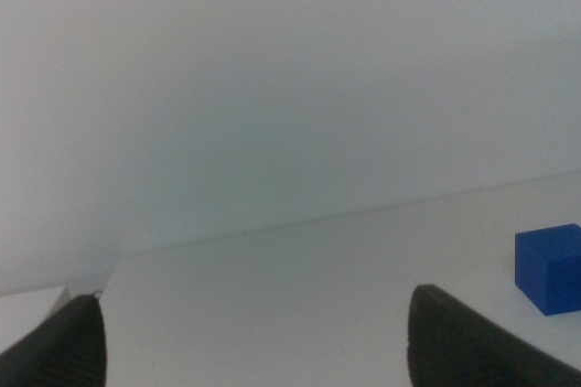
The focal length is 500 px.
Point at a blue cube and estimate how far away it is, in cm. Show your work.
Pixel: (555, 268)
Endpoints: (553, 227), (553, 314)
Size in pixels = 314 − 227 = 87 px
Real size ≈ 7.2 cm
Depth = focal length × real size / size in pixels = 500 × 7.2 / 87 = 41.4 cm
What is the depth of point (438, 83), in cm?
58.6
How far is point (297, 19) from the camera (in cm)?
56.0
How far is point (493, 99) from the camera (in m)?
0.594
